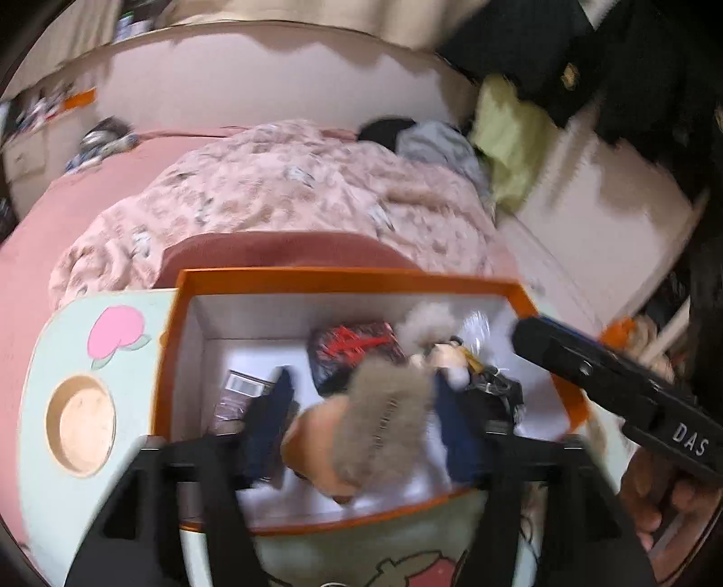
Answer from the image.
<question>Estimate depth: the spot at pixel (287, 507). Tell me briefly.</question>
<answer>The camera is 120 mm from the spot at pixel (287, 507).</answer>
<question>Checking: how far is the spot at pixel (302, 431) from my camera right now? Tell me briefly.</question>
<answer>Approximately 127 mm.</answer>
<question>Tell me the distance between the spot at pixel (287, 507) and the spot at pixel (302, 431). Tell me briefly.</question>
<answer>Around 51 mm, point to point.</answer>
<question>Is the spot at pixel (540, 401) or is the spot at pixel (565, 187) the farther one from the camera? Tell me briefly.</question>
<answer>The more distant is the spot at pixel (565, 187).</answer>
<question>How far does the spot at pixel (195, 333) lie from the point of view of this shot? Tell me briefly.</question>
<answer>About 151 mm.</answer>
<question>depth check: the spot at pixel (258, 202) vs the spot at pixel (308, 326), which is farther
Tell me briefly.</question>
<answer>The spot at pixel (258, 202) is deeper.</answer>
